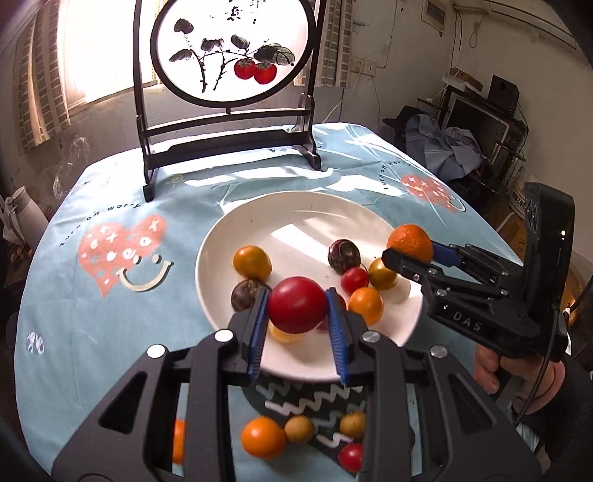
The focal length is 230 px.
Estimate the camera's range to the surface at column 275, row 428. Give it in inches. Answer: 5.2 inches from the camera.
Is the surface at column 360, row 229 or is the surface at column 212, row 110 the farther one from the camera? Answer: The surface at column 212, row 110 is the farther one.
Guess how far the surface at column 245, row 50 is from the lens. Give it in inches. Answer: Maybe 11.8 inches.
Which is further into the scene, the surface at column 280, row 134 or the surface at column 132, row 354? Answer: The surface at column 280, row 134 is further away.
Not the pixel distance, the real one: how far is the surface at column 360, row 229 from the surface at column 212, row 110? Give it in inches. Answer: Close to 36.0 inches.
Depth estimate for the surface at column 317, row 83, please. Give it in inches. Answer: Close to 31.5 inches.
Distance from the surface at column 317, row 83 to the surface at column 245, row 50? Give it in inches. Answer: Estimated: 24.1 inches.
